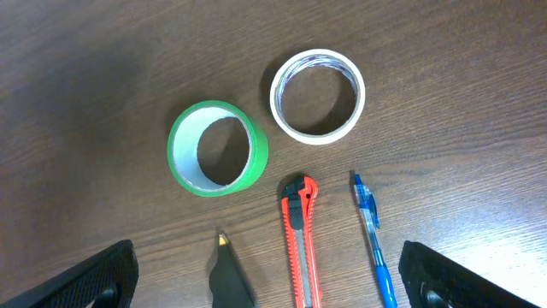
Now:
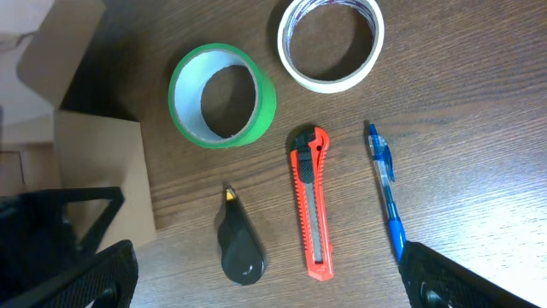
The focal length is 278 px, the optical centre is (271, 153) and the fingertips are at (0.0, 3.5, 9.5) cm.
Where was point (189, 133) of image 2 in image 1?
[185, 182]
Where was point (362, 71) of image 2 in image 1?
[347, 126]
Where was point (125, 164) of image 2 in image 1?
[121, 207]
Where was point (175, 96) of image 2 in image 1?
[174, 146]
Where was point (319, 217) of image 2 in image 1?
[309, 263]
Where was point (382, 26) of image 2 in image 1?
[363, 87]
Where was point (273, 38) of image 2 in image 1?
[265, 94]
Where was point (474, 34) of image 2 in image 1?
[444, 96]
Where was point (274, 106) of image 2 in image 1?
[267, 155]
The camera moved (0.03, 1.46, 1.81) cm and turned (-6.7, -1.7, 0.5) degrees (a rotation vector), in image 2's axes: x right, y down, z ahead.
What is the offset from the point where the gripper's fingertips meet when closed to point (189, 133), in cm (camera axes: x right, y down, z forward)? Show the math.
Match in image 1: (185, 182)
Lens distortion: small
With the camera's turn undone = (185, 182) rotated by (6.7, 1.7, -0.5) degrees = (195, 150)
Parallax in y = 150 - 133 = 17 px
Pixels from centre = 150 - 153 = -3 px
Depth = (focal length * move down - pixels from centre * move ahead) / parallax = (278 * 1.46 - (-3) * 1.81) / 17 = (405.88 - (-5.43)) / 17 = 411.31 / 17 = 24.2 cm
Right of the camera = (x - centre x) * depth / focal length = (189 - 271) * 24.2 / 278 = -7.1 cm
Down from the camera = (y - centre y) * depth / focal length = (133 - 153) * 24.2 / 278 = -1.7 cm
Offset = (right, down, depth) - fingertips = (-7.1, -1.7, 24.2) - (0.0, 3.5, 9.5) = (-7.1, -5.2, 14.7) cm
Between the fingers? no
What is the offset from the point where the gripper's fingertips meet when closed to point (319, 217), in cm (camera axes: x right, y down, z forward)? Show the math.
Match in image 1: (309, 263)
Lens distortion: small
With the camera's turn undone = (309, 263) rotated by (6.7, 1.7, -0.5) degrees = (317, 227)
Parallax in y = 227 - 217 = 10 px
Pixels from centre = 227 - 153 = 74 px
Depth = (focal length * move down - pixels from centre * move ahead) / parallax = (278 * 1.46 - 74 * 1.81) / 10 = (405.88 - 133.94) / 10 = 271.94 / 10 = 27.2 cm
Right of the camera = (x - centre x) * depth / focal length = (319 - 271) * 27.2 / 278 = 4.7 cm
Down from the camera = (y - centre y) * depth / focal length = (217 - 153) * 27.2 / 278 = 6.3 cm
Offset = (right, down, depth) - fingertips = (4.7, 6.3, 27.2) - (0.0, 3.5, 9.5) = (4.7, 2.8, 17.7) cm
Between the fingers? no
